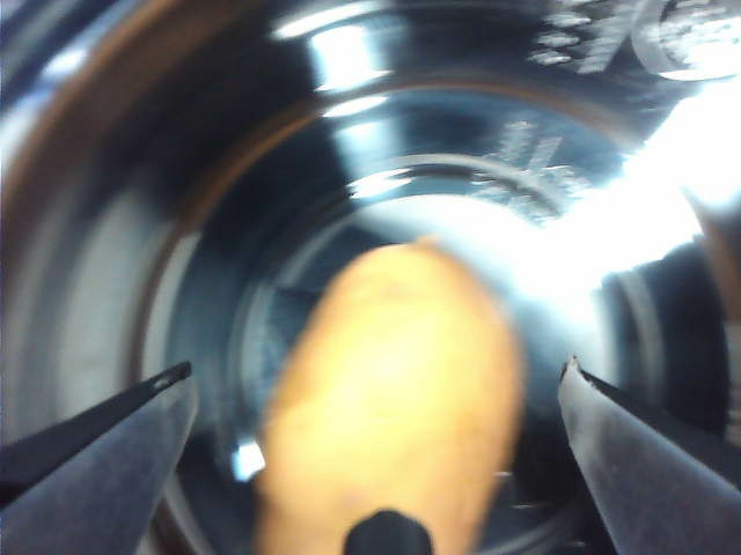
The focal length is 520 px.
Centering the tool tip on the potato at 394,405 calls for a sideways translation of 0.3 centimetres to the right.
